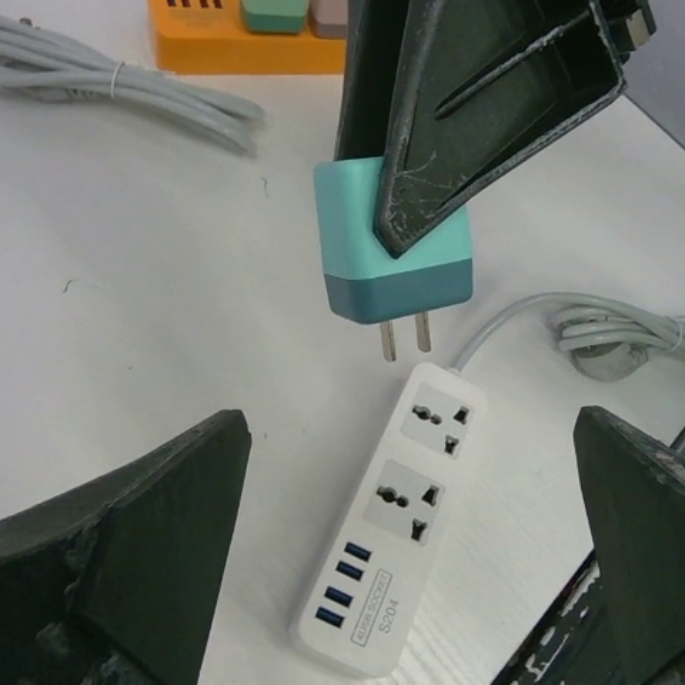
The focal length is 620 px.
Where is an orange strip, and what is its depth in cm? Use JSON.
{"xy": [226, 36], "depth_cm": 42.0}
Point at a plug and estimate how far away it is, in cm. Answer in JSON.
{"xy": [393, 269], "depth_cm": 17.2}
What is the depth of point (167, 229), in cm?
37.0
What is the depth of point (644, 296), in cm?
47.1
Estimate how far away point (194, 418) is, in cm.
32.4
